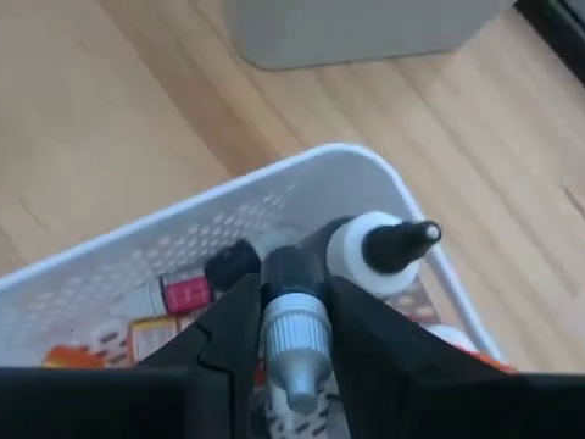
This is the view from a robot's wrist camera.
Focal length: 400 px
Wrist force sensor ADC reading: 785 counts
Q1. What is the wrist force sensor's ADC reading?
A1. 785 counts

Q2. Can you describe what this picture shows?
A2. A dark gripper reaches into a white perforated basket of small bottles and tubes on a wooden surface, with a grey object at the top.

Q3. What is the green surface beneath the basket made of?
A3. It's not green; it's light brown wood.

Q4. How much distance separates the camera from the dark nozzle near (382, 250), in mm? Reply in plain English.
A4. From the look of it, the dark nozzle near (382, 250) is 124mm from the camera.

